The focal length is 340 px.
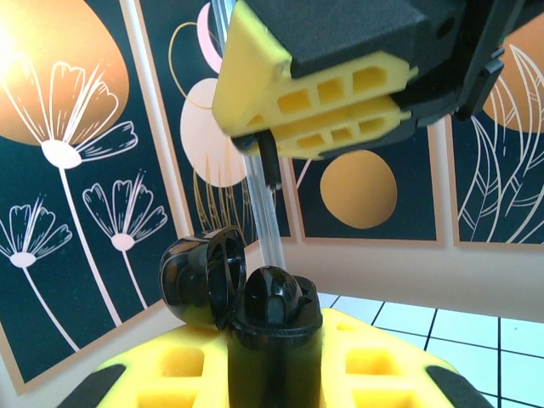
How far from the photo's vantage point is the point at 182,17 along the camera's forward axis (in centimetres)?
70.1

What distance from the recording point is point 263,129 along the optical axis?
123mm

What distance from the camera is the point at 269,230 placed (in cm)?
89.8

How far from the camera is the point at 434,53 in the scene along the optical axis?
0.097 metres

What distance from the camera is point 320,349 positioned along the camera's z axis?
0.071 metres

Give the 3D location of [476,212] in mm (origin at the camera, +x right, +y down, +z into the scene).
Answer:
(391, 13, 632)

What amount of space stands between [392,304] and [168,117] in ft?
1.936

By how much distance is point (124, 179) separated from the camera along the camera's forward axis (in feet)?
1.930

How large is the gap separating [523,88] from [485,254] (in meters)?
0.301

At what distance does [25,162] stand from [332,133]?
1.634 ft

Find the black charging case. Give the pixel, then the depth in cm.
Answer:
(270, 344), 6.5 cm

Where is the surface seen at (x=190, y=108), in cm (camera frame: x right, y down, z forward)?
(-17.0, -20.9, 71.8)

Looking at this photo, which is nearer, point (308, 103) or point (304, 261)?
point (308, 103)

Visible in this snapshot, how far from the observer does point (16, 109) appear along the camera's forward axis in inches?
18.05

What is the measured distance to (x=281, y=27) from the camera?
9.5 cm

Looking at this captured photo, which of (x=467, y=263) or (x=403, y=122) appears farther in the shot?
(x=467, y=263)

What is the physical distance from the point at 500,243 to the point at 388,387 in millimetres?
696

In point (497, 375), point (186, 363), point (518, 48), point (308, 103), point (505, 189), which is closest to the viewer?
point (186, 363)
